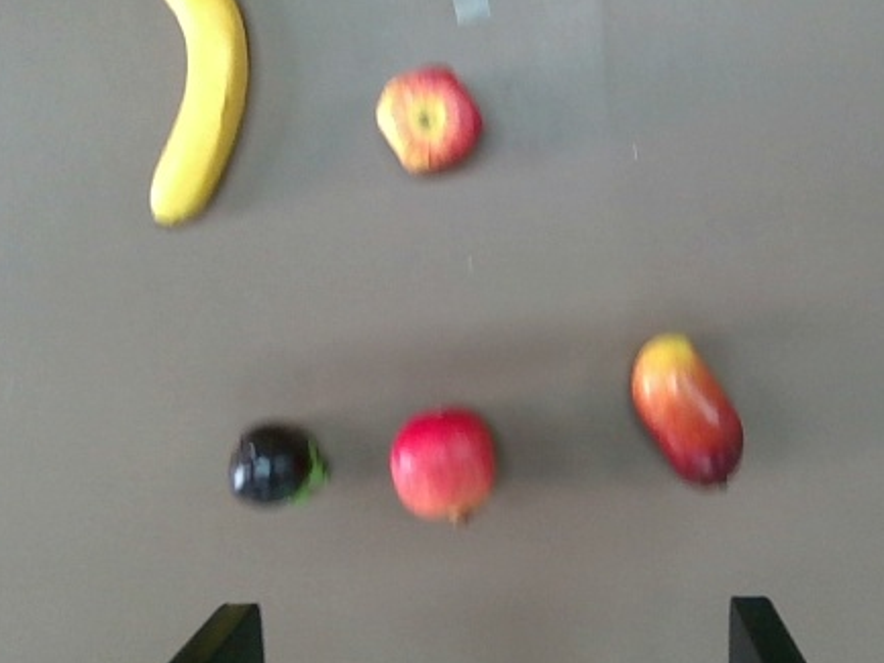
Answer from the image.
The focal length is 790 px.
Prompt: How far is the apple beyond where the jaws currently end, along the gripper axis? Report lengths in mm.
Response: around 378mm

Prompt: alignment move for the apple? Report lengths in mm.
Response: left by 70mm, then up by 161mm

